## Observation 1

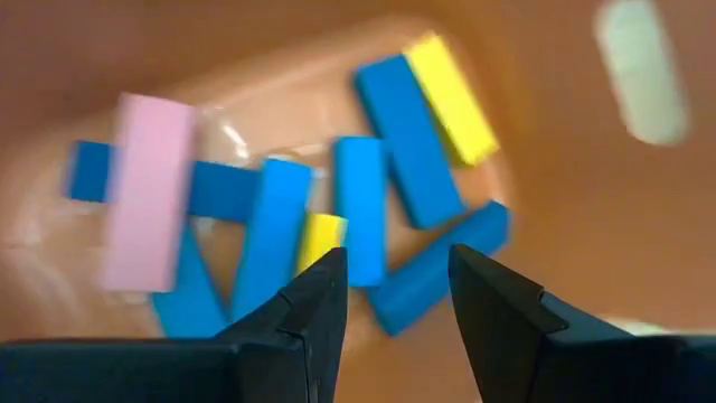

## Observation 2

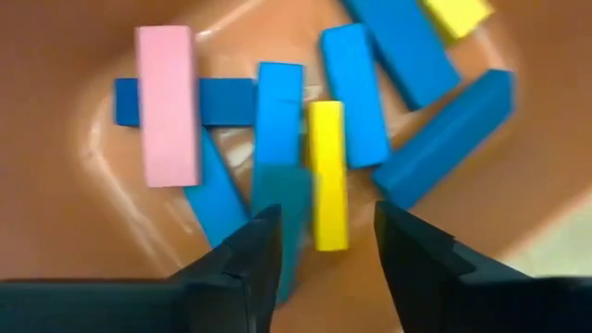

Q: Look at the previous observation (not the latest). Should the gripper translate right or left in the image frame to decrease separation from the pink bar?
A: left
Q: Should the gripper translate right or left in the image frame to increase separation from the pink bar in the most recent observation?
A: right
